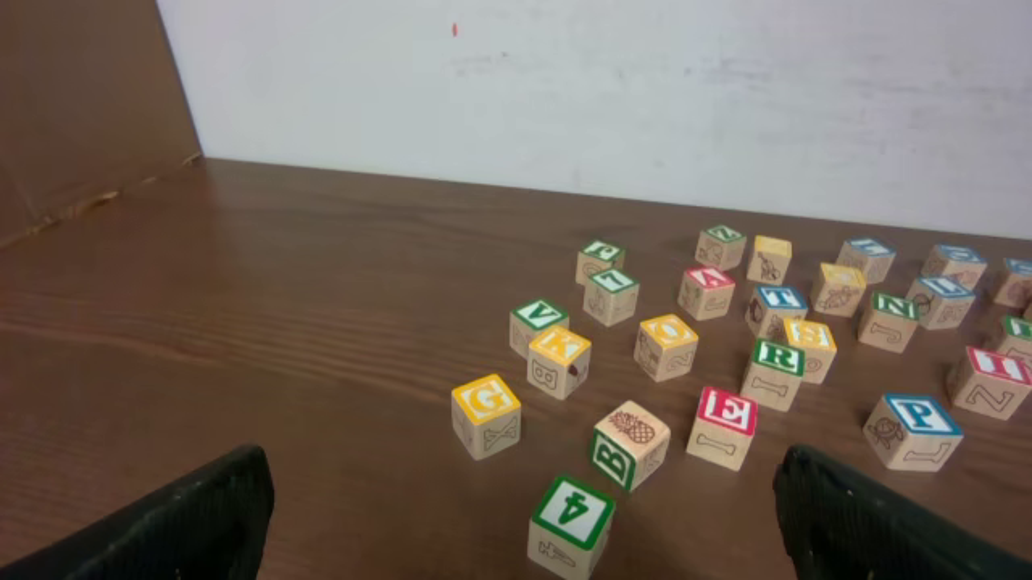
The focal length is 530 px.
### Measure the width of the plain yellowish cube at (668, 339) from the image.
Something like 0.037m.

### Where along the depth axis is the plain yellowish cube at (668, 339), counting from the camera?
Approximately 0.340m.

